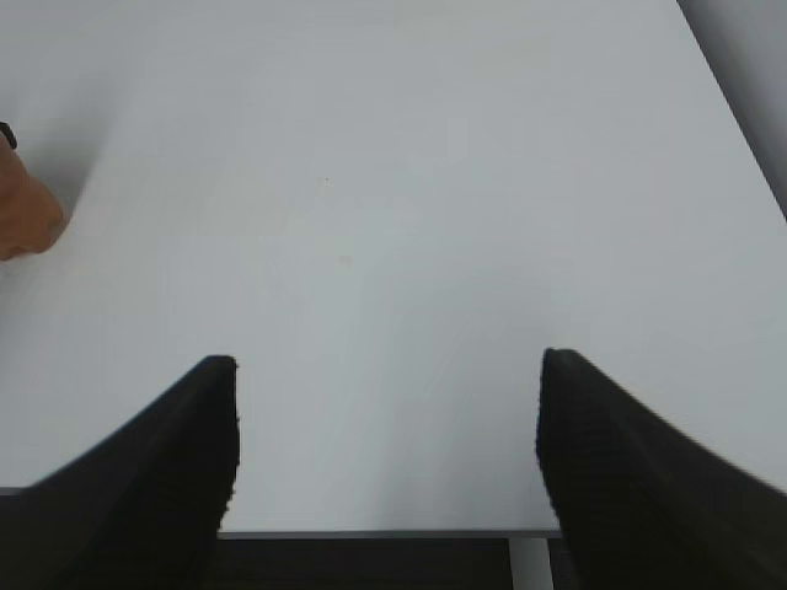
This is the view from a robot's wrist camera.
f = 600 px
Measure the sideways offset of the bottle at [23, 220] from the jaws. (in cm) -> 23.4 to the left
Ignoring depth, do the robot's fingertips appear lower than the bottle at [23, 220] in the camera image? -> yes
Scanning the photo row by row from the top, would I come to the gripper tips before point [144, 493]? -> yes
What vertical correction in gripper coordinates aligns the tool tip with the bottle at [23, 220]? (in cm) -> 6.0 down
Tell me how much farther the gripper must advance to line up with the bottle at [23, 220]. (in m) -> 0.284
